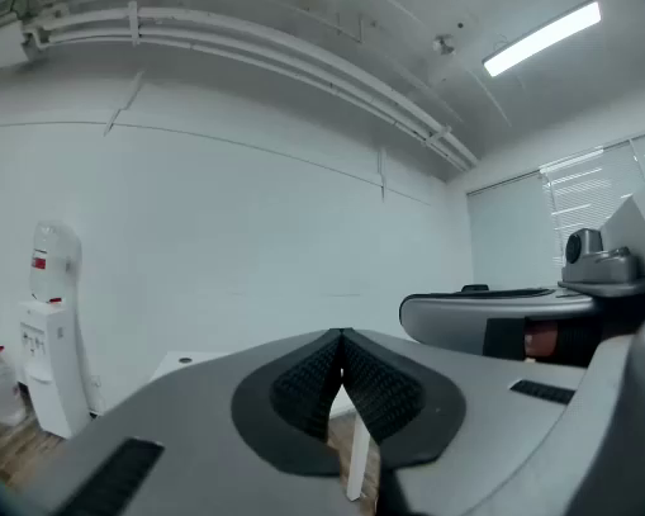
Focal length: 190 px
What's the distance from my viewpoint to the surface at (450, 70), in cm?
134.9 cm

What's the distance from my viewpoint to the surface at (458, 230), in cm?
213.8 cm

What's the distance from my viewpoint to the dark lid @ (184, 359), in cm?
78.0 cm

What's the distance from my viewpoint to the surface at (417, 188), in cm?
200.2 cm

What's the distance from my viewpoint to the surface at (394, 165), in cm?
187.0 cm

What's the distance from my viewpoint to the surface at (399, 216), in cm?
182.7 cm

